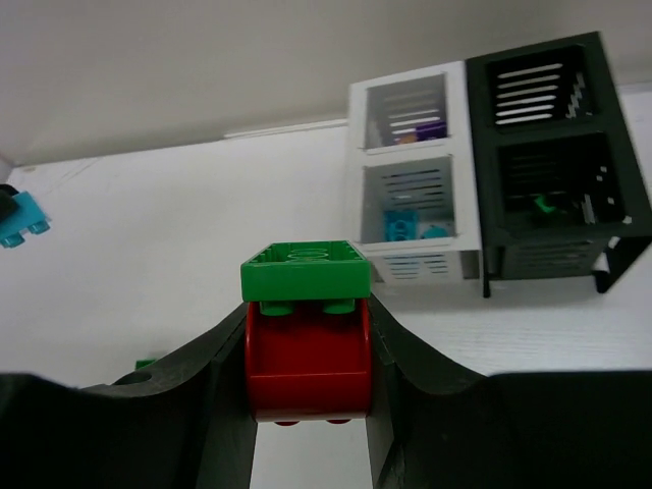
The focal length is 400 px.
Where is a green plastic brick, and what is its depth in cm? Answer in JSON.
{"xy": [316, 269], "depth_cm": 10.0}
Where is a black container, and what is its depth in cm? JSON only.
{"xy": [562, 194], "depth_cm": 37.1}
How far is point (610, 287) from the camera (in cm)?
35.2
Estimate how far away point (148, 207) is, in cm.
61.5
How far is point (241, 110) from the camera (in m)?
0.60
